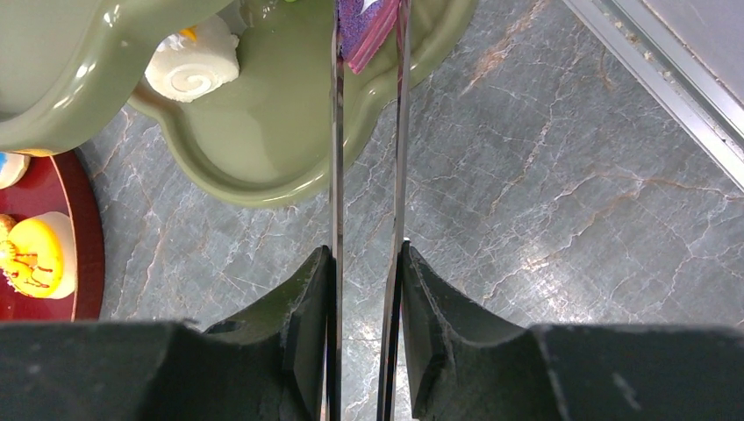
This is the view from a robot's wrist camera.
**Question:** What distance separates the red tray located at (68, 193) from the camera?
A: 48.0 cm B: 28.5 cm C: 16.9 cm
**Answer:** B

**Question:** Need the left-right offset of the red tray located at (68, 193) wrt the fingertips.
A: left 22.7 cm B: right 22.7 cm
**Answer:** A

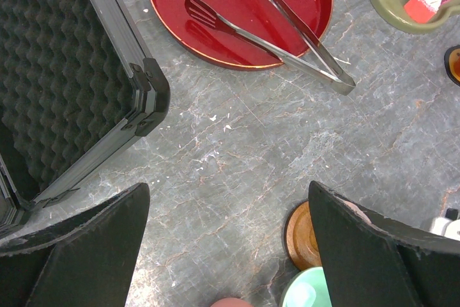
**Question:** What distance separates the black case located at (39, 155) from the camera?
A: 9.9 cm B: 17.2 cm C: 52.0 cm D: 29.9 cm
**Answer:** D

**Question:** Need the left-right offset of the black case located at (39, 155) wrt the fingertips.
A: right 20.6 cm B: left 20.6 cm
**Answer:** B

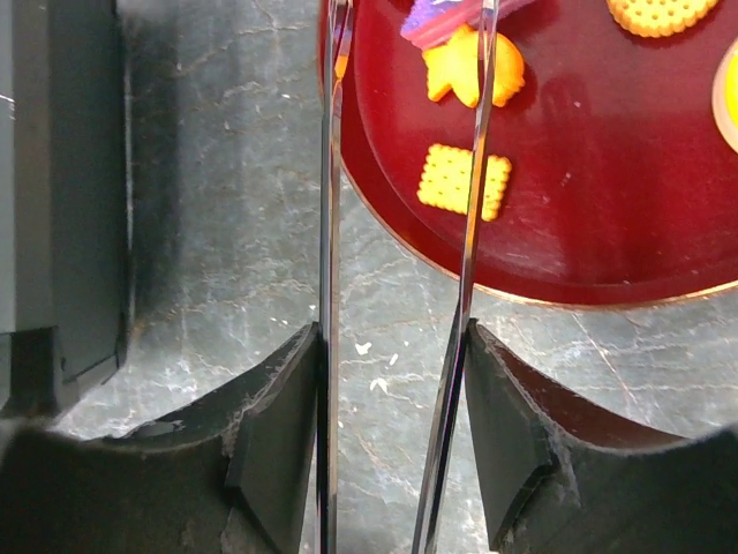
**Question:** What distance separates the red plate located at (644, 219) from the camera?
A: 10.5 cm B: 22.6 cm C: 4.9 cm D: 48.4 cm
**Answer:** B

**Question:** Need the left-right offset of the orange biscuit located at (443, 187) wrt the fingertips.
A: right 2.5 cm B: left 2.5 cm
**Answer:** A

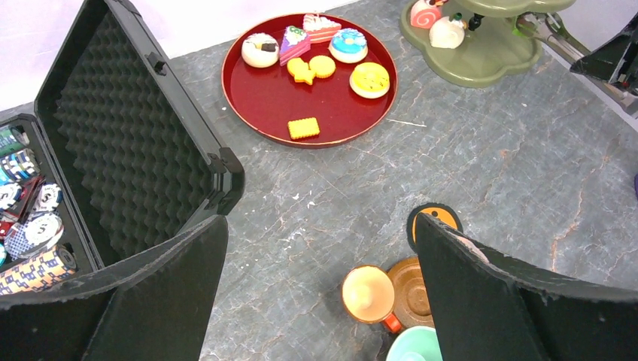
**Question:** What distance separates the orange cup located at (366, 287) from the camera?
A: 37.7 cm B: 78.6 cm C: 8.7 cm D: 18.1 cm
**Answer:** A

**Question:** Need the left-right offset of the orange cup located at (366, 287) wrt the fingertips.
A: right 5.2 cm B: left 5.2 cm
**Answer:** A

